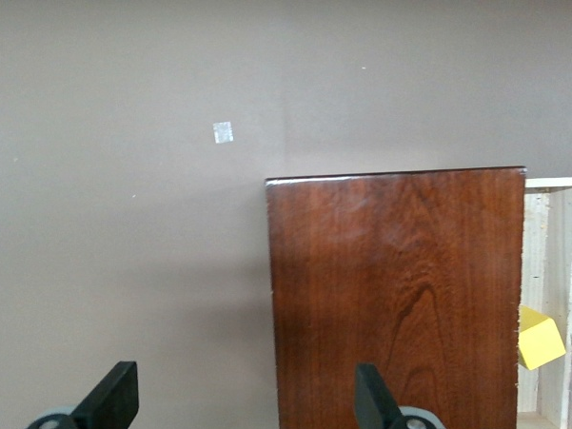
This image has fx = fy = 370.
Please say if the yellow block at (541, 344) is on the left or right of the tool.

Right!

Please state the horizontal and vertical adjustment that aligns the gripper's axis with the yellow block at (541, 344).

Move 32.6 cm right and 9.2 cm down.

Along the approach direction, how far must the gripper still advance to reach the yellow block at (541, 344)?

25.7 cm more.

